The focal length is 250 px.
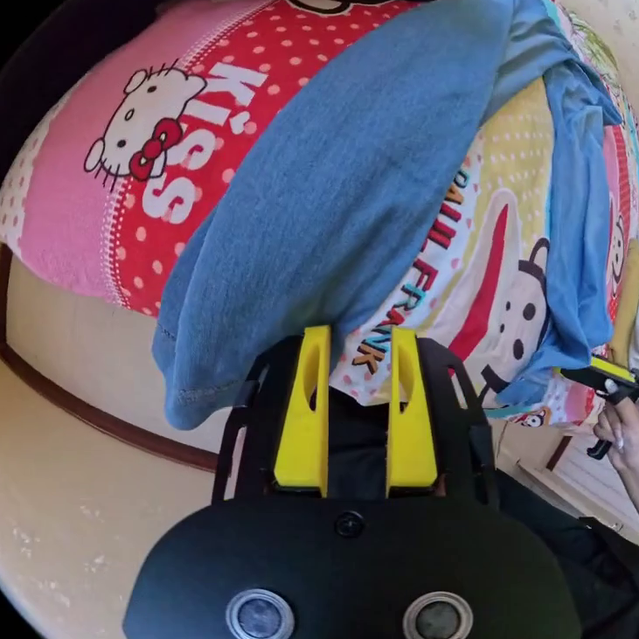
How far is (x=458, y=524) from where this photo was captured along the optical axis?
0.037m

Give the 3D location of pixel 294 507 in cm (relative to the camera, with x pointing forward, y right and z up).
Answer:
(4.8, -0.8, -4.4)

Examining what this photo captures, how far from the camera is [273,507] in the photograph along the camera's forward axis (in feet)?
0.158

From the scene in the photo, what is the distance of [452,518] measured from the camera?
3.9 centimetres

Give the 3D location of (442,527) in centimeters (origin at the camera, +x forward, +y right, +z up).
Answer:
(3.8, 2.6, -4.7)

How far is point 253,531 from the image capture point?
0.141 feet

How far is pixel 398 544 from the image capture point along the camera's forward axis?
37 millimetres

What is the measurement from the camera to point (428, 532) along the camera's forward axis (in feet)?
0.124

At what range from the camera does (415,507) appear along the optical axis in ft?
0.143

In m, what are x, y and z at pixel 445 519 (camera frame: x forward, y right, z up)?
(0.039, 0.027, -0.046)

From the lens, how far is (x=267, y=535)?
4.2 centimetres

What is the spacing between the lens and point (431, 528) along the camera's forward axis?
0.038 meters
